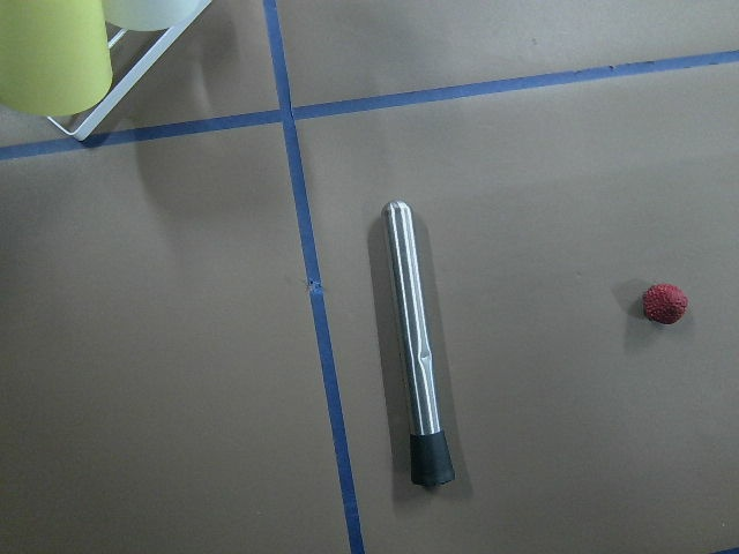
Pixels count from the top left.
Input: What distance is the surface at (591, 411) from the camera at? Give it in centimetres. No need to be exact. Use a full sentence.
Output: The estimated depth of the surface at (591, 411) from the camera is 42 cm.
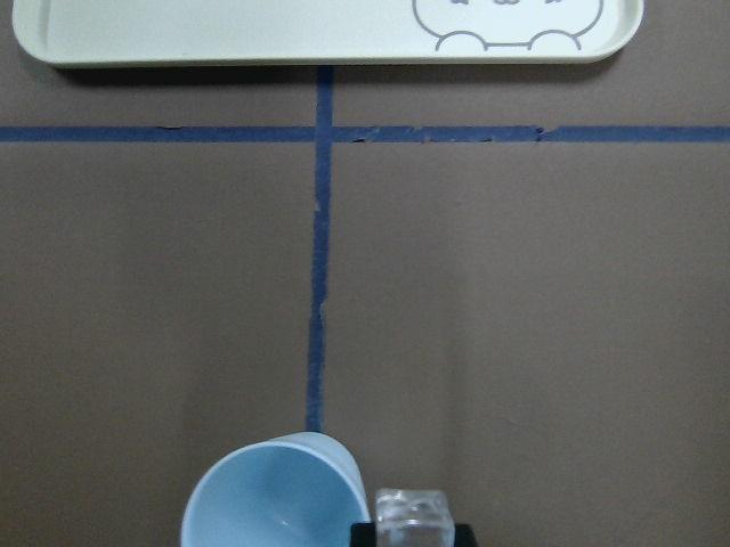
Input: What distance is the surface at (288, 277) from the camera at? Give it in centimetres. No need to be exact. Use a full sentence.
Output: The estimated depth of the surface at (288, 277) from the camera is 31 cm.
